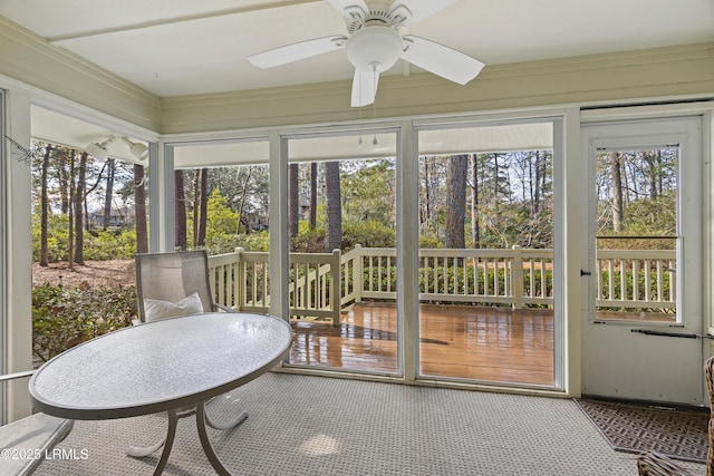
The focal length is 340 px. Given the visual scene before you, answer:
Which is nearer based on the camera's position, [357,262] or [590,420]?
[590,420]

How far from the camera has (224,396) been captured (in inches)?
101

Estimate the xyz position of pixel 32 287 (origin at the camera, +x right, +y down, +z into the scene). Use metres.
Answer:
(-2.14, 0.32, 2.26)

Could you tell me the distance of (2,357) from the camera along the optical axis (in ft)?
6.79

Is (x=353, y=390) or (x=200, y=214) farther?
(x=200, y=214)

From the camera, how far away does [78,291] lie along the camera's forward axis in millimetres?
2646

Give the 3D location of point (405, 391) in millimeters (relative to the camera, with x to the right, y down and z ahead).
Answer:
(380, 1205, 2684)

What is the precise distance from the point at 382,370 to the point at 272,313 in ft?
3.57

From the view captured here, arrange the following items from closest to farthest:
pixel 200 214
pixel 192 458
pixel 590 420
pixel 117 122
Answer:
pixel 192 458 → pixel 590 420 → pixel 117 122 → pixel 200 214

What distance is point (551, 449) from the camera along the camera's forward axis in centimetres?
195

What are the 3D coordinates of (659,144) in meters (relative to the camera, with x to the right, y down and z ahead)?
(2.20, -0.68, 2.50)

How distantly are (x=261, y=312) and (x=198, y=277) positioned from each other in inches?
31.2

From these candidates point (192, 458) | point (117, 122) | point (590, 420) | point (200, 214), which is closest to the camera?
point (192, 458)

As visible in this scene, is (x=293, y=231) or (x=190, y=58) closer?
(x=190, y=58)

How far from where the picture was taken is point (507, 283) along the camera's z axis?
9.34 feet

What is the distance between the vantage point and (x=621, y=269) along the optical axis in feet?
8.57

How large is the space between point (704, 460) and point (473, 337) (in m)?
1.46

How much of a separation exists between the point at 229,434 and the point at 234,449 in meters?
0.17

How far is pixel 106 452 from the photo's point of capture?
1.93 m

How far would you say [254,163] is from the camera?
3225 millimetres

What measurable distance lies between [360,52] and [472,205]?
179 centimetres

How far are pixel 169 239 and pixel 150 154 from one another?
2.72ft

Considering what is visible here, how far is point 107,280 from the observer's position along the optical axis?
2.88 metres
